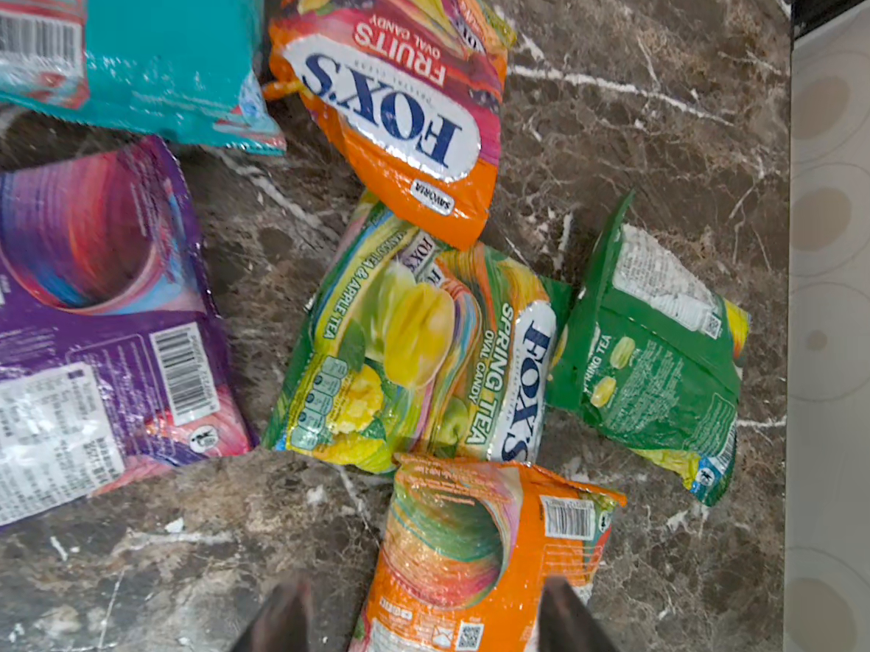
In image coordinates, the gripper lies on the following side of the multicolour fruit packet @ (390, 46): right.
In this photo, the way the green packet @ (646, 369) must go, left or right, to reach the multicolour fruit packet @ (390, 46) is left.
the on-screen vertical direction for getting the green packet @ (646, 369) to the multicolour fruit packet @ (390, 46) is up
